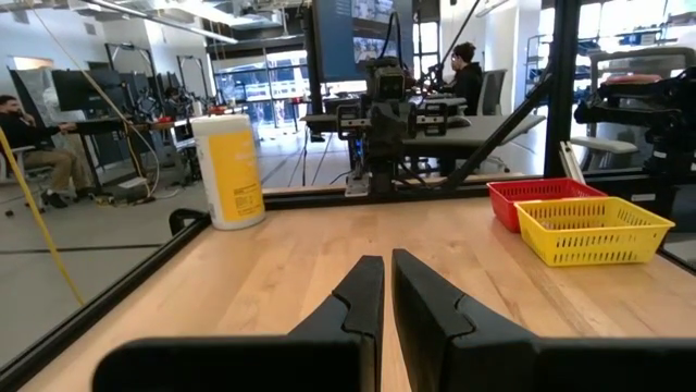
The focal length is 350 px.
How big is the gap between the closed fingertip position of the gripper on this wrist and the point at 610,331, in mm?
369

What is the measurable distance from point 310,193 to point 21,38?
5.46m

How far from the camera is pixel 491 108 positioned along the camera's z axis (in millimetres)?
3279

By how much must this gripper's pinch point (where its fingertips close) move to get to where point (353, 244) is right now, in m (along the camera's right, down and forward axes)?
(-0.005, 0.054, 0.471)

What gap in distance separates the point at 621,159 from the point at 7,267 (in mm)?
4023

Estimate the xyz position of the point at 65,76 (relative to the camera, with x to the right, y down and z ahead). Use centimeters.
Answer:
(-319.4, -137.9, 389.9)

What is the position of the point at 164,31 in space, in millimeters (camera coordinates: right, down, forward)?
(-2595, -2352, 4859)

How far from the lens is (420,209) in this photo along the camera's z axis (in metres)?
0.71

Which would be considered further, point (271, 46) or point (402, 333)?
point (271, 46)

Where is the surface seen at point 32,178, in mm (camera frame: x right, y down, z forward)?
(-3847, -265, 4201)

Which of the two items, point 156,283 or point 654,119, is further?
point 654,119

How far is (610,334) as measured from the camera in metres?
0.35

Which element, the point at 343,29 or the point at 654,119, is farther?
the point at 343,29

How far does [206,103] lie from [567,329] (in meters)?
5.26

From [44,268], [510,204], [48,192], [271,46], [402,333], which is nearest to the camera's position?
[402,333]

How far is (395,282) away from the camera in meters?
0.10

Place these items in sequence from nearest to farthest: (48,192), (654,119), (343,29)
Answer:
(654,119)
(343,29)
(48,192)

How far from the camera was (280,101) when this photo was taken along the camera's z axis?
4963mm

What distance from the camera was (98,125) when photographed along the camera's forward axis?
4.03 m

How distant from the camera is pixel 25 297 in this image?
2.23 m

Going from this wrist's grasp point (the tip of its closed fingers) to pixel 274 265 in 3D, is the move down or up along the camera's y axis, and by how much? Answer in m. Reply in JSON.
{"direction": "down", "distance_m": 0.080}

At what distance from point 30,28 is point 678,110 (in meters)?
6.07

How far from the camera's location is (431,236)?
1.910ft

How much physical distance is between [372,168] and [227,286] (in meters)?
0.40

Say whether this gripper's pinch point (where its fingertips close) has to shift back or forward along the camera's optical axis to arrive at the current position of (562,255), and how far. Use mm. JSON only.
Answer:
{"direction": "forward", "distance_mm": 345}

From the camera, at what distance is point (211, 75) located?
16.299 ft

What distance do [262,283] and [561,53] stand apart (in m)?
0.67
